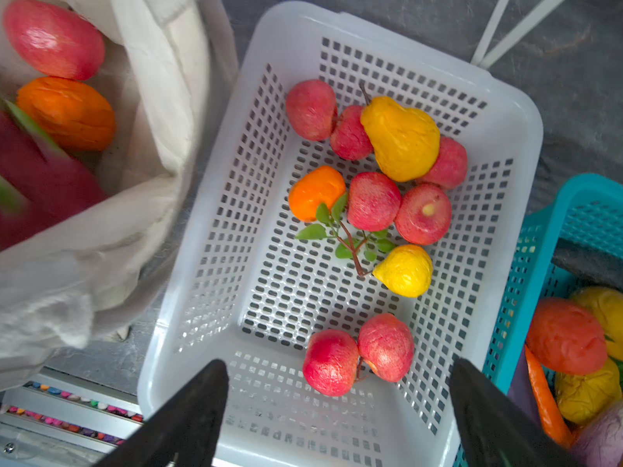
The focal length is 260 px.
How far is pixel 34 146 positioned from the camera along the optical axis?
249mm

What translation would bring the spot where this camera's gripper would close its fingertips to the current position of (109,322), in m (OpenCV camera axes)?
(-0.115, -0.004, 0.057)

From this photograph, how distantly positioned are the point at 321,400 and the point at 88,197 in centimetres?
29.4

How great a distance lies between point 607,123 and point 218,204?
500 millimetres

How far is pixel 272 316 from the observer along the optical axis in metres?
0.318

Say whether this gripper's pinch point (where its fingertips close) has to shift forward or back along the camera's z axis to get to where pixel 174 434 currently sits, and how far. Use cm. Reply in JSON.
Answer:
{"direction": "back", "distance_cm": 2.4}

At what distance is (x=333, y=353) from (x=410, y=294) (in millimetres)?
96

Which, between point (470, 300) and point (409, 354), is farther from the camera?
point (409, 354)

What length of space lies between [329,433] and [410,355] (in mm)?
103

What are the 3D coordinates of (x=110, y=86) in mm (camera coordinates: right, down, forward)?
(-228, -159, 323)

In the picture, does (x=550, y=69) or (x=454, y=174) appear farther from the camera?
(x=550, y=69)

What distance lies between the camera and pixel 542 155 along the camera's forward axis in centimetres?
31.3

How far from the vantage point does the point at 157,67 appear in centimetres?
16.4

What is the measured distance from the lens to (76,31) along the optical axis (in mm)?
255

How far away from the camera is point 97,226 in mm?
166

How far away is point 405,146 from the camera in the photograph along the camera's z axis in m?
0.233

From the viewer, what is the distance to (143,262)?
5.72 inches

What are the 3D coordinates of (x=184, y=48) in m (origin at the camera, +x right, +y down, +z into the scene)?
(-0.067, -0.093, 0.145)

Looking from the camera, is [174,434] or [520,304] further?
[520,304]

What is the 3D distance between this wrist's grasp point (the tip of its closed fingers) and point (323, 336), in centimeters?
18.6

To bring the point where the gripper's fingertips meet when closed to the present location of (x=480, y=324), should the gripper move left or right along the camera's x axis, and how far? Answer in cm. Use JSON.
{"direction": "right", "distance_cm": 13.6}

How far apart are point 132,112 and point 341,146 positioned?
0.246 m

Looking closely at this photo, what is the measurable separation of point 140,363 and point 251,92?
0.310 metres

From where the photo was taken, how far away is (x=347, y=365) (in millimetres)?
258

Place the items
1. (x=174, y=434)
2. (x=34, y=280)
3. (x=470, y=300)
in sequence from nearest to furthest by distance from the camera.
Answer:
(x=174, y=434) → (x=34, y=280) → (x=470, y=300)

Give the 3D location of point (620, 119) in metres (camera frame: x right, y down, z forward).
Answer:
(0.423, -0.146, 0.310)

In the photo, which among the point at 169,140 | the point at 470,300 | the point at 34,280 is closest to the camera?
the point at 34,280
